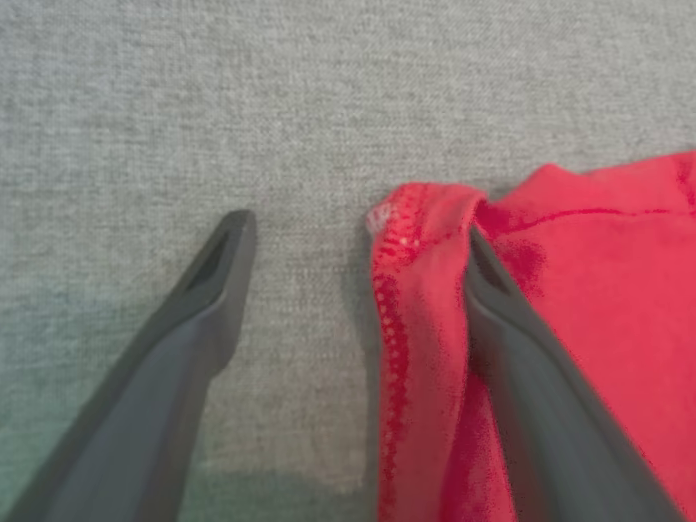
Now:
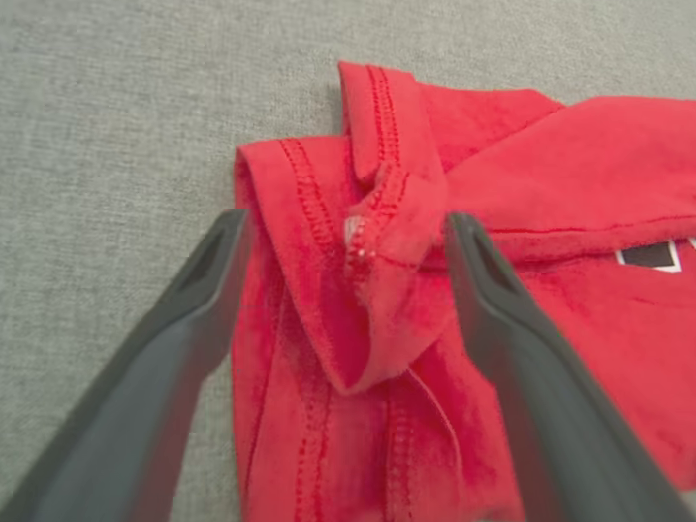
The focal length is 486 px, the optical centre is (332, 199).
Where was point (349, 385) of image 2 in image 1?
moved
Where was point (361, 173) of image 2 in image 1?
moved
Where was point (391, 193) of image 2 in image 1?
moved
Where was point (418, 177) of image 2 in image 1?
moved
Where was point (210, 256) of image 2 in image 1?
on the gripper
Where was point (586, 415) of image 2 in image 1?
on the gripper
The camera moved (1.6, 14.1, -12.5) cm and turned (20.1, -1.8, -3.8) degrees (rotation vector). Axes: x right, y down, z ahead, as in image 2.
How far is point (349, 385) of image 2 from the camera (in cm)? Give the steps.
In image 1: it moved, so can't triangulate
Depth by eye ~ 12.2 cm
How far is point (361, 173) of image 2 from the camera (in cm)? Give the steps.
In image 1: it moved, so can't triangulate
Depth by eye ~ 14.3 cm
